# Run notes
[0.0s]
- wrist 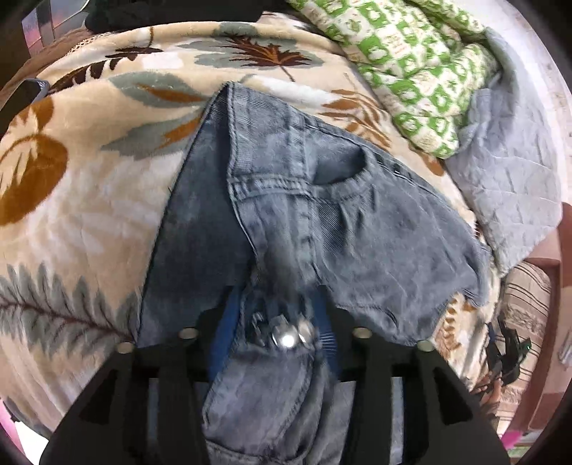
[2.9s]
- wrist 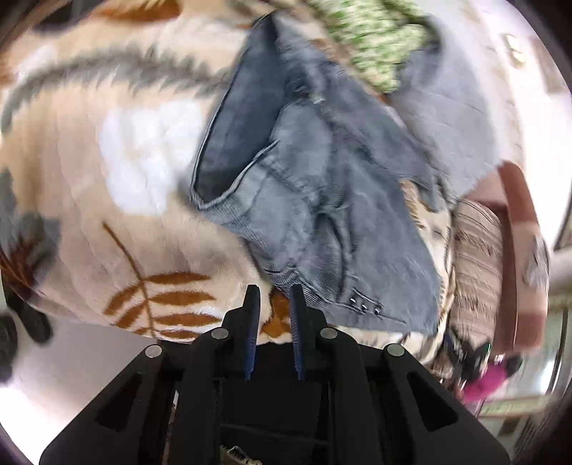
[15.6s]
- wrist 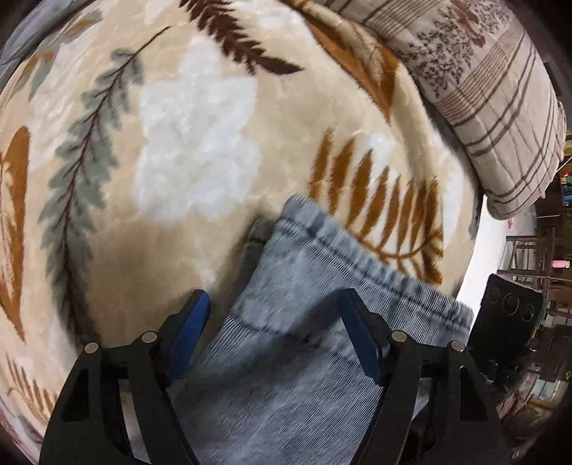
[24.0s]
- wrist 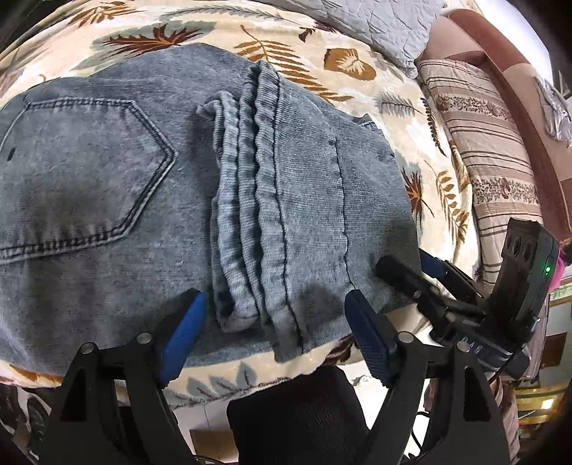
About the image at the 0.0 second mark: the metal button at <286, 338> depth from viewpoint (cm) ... 12
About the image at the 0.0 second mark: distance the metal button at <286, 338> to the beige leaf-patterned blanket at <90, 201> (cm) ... 16
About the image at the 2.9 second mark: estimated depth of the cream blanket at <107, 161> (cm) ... 11
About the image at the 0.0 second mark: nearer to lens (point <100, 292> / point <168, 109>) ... point <100, 292>
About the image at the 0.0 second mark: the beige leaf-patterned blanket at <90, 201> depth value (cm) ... 11
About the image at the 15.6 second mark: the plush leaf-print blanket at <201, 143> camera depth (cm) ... 12
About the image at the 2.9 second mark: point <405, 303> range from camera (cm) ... 27
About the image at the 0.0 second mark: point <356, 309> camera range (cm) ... 16
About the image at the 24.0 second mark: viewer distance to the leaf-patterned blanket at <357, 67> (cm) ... 30
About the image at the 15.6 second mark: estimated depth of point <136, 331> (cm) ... 10
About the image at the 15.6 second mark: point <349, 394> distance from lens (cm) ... 11
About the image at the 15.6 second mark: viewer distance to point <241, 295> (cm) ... 10
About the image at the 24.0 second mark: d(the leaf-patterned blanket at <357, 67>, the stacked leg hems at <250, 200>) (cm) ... 38
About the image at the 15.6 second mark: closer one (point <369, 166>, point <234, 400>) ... point <234, 400>
